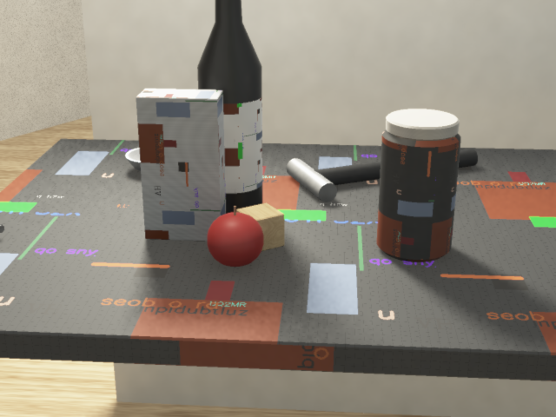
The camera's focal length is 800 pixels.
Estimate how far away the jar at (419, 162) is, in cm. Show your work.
Actual span ≈ 16.6 cm
Opposite edges: (410, 261), (424, 109)
Span in pixels = sqrt((424 - 410)^2 + (261 - 109)^2) = 153 px
Depth = focal length * actual span / span in pixels = 800 * 16.6 / 153 = 86.8 cm
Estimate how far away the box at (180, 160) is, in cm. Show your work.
Actual span ≈ 17.3 cm
Opposite edges: (179, 89), (183, 240)
Span in pixels = sqrt((183 - 179)^2 + (240 - 89)^2) = 151 px
Depth = focal length * actual span / span in pixels = 800 * 17.3 / 151 = 91.7 cm
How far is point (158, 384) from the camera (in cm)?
172.0
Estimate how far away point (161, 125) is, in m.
0.876
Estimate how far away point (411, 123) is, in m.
0.825
